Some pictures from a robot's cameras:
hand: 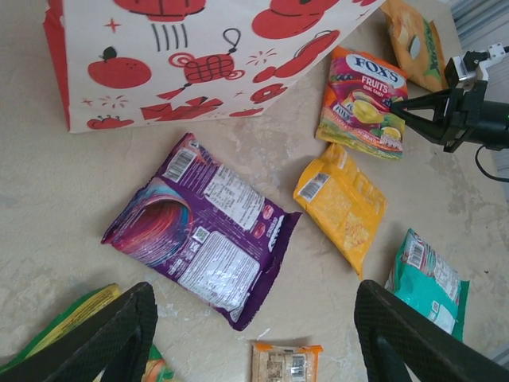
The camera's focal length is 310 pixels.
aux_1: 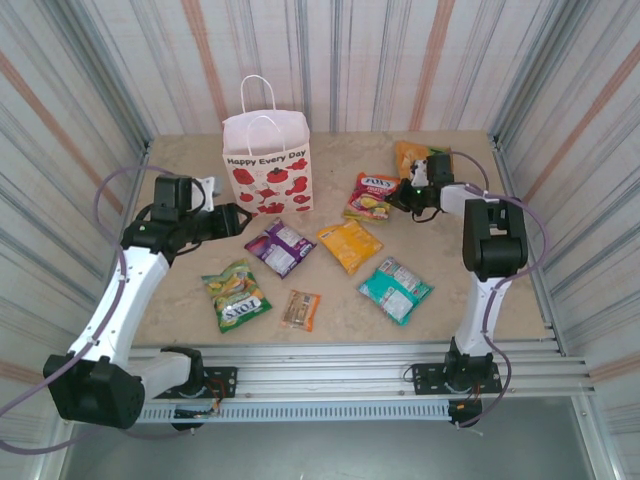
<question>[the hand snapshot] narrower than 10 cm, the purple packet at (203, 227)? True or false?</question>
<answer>false</answer>
